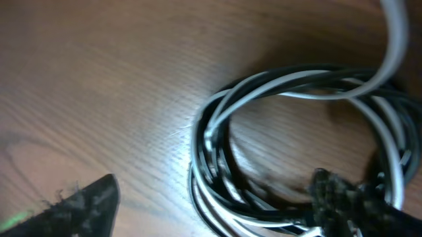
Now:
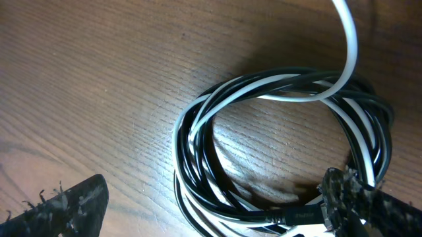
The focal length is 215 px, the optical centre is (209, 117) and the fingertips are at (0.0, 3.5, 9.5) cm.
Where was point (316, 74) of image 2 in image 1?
[345, 71]
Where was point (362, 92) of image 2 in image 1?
[394, 91]
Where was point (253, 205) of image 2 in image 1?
[269, 204]
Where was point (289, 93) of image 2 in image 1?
[313, 91]
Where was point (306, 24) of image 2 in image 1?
[334, 20]
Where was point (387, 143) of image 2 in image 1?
[419, 144]
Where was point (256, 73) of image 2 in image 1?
[280, 68]
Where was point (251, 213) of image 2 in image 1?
[267, 213]
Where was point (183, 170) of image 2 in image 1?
[200, 167]
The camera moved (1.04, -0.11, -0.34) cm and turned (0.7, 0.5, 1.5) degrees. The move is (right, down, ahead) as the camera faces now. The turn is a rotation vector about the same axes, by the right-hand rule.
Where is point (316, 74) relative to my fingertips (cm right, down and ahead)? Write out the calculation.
Match in image 1: (345, 71)
Lens distortion: small
Without the rotation = (345, 71) rotated by (-0.7, -0.5, -1.5) degrees = (341, 70)
Shift in x = 341 - 316 = 25 px
Pixels from centre = 341 - 209 = 132 px
Depth = (focal length * move right - pixels from centre * move ahead) / shift = (215 * 1.04 - 132 * (-0.34)) / 25 = (223.6 - (-44.88)) / 25 = 268.48 / 25 = 10.7 cm
Right of the camera = (x - centre x) * depth / focal length = (316 - 209) * 10.7 / 215 = 5.3 cm
Down from the camera = (y - centre y) * depth / focal length = (74 - 117) * 10.7 / 215 = -2.1 cm
From the fingertips = (right, down, depth) - fingertips = (5.3, -2.1, 10.7) - (0.0, 3.5, 9.5) = (5.3, -5.6, 1.2) cm
Would the fingertips close on that exact spot? no
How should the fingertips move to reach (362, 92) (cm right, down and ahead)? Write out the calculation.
Match in image 1: (394, 91)
Lens distortion: small
Without the rotation = (394, 91) rotated by (-0.7, -0.5, -1.5) degrees = (390, 89)
Shift in x = 390 - 362 = 28 px
Pixels from centre = 390 - 209 = 181 px
Depth = (focal length * move right - pixels from centre * move ahead) / shift = (215 * 1.04 - 181 * (-0.34)) / 28 = (223.6 - (-61.54)) / 28 = 285.14 / 28 = 10.2 cm
Right of the camera = (x - centre x) * depth / focal length = (362 - 209) * 10.2 / 215 = 7.3 cm
Down from the camera = (y - centre y) * depth / focal length = (92 - 117) * 10.2 / 215 = -1.2 cm
From the fingertips = (right, down, depth) - fingertips = (7.3, -1.2, 10.2) - (0.0, 3.5, 9.5) = (7.3, -4.7, 0.7) cm
Would the fingertips close on that exact spot? no
